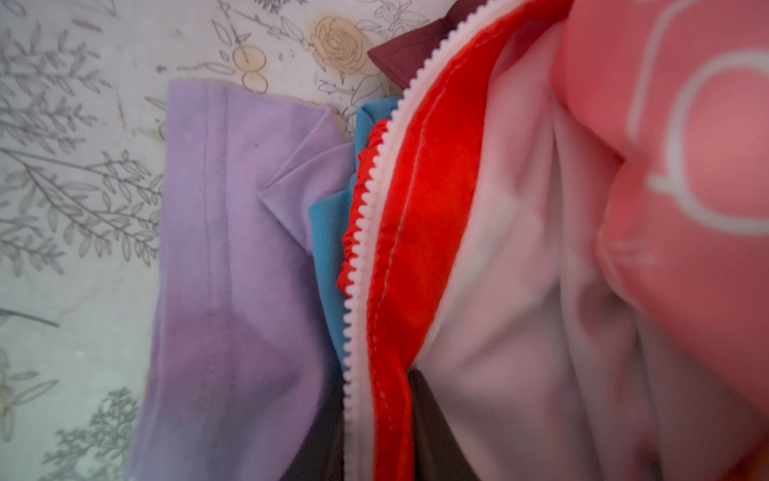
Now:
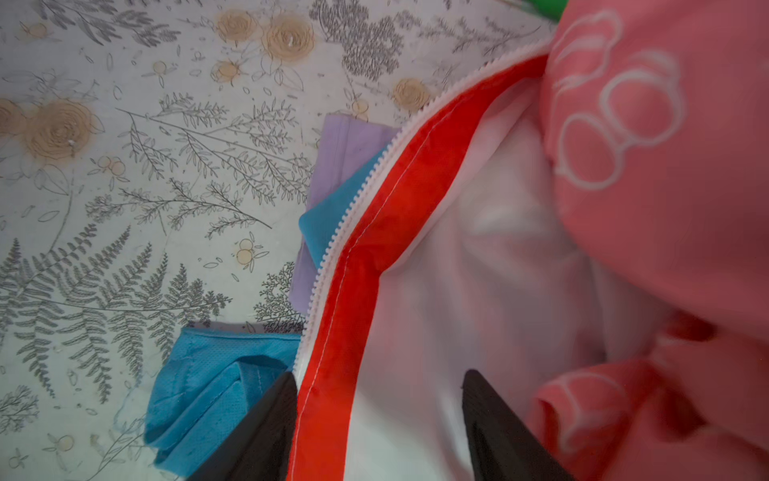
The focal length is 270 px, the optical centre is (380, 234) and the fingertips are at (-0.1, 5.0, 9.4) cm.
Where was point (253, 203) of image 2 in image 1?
[2, 276]
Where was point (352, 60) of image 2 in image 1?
out of view
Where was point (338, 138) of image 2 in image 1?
[205, 128]
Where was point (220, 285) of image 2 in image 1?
out of view
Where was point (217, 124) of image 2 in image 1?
out of view
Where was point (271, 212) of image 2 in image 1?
[53, 289]
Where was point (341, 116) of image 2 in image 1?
[206, 82]
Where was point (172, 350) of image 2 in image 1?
out of view
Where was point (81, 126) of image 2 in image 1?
out of view
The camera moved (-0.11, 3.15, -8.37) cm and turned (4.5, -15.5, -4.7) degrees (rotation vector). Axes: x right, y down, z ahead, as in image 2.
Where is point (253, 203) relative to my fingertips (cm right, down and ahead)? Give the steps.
In image 1: (2, 276)
Lens distortion: small
Without the rotation = (2, 276) rotated by (-4.5, 15.5, 4.7) degrees = (157, 263)
Shift in x = 157 − 253 = -96 px
Pixels from centre = 157 − 380 = -223 px
Depth = (focal length × move right − pixels from centre × move ahead) / shift = (270 × (-0.11) − (-223) × (-8.37)) / (-96) = (-29.7 − 1866.51) / (-96) = -1896.21 / (-96) = 19.8 cm
Right of the camera ≈ -9.3 cm
Down from the camera ≈ -2.1 cm
Offset = (right, down, depth) − fingertips = (-9.3, -2.1, 19.8) − (-0.1, 5.0, 9.4) = (-9.2, -7.1, 10.4) cm
If I closed now, would that point be between the fingertips? no
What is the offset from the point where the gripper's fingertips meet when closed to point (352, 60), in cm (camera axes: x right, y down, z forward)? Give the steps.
In image 1: out of view, so can't triangulate
Depth by eye ≈ 22.1 cm
Right of the camera ≈ -2.3 cm
Down from the camera ≈ -13.4 cm
Offset = (right, down, depth) − fingertips = (-2.3, -13.4, 22.1) − (-0.1, 5.0, 9.4) = (-2.2, -18.4, 12.7) cm
If I closed now, would that point be between the fingertips? no
